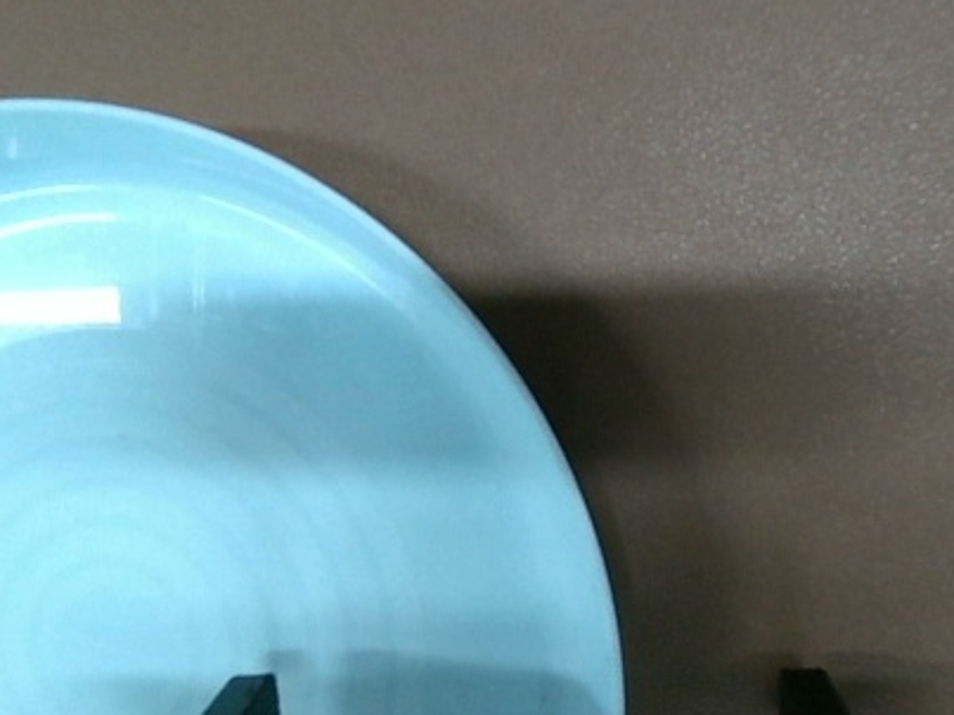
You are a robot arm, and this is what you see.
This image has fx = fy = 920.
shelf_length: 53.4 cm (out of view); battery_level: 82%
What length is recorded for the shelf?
The shelf's recorded length is 53.4 cm.
the move, not forward, that aims the claw at the plate seen at column 183, row 524, in cm?
left by 6.0 centimeters / up by 3.2 centimeters
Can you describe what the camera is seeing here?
A glossy, light blue round dish sits on a brown surface, with only part of it in the frame. Light reflects off the dish, and shadows fall across it and the surface. Two dark tips, likely the gripper's fingers, poke in at the bottom edge.
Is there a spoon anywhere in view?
No, there is no spoon in view.
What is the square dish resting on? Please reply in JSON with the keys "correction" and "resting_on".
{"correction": "The dish is round, not square.", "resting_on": "a brown surface"}
